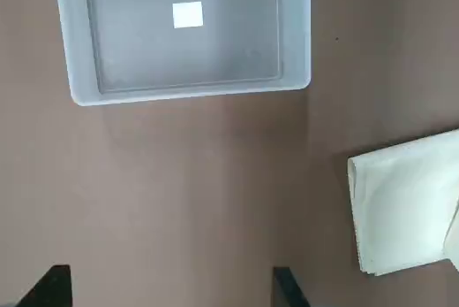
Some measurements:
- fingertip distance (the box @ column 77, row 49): 419 mm
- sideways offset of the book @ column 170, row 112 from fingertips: can't see any book
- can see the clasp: false
